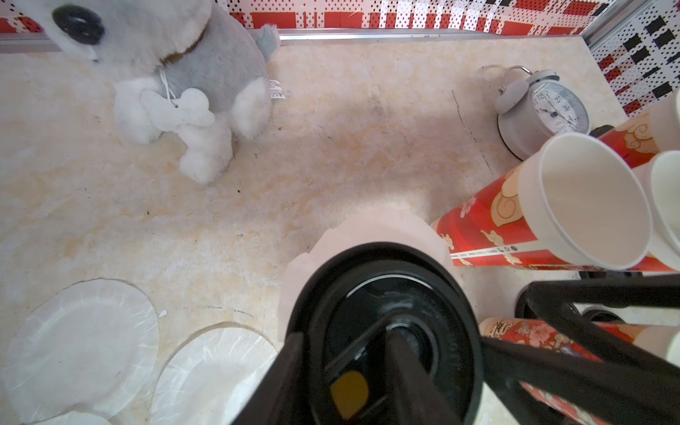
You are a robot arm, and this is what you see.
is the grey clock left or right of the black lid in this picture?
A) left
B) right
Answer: B
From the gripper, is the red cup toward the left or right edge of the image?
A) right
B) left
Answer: A
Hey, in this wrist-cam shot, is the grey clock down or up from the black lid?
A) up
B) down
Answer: A
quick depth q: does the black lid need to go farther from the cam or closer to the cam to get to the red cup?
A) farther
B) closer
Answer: A
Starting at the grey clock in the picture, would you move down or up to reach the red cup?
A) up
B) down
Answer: B
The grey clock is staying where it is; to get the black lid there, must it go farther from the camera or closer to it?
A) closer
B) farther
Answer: B
